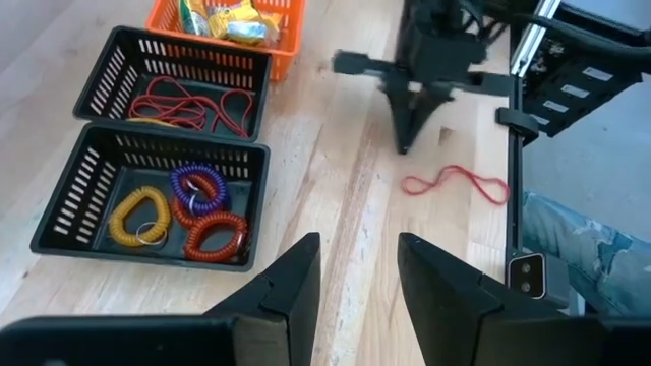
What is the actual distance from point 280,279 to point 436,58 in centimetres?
26.9

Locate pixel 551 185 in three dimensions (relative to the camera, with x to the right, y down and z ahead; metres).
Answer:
(1.037, -0.004, 1.516)

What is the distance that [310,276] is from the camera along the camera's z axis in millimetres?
80

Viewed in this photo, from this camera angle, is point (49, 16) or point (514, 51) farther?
point (514, 51)

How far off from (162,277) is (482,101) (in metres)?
0.43

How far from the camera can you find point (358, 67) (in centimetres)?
31.5

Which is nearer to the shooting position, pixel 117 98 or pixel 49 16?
pixel 117 98

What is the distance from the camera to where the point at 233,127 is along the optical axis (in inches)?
13.78

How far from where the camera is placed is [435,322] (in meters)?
0.08

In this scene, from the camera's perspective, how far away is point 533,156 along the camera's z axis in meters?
1.57

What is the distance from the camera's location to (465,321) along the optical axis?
0.211 feet

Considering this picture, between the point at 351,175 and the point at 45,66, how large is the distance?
1.139 ft

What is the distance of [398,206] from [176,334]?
0.33 metres

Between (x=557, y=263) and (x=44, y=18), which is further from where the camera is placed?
(x=44, y=18)

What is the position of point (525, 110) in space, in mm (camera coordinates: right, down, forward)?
(394, -152, 654)

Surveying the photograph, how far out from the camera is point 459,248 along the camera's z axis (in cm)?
34.6

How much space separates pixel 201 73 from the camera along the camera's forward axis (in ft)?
1.18
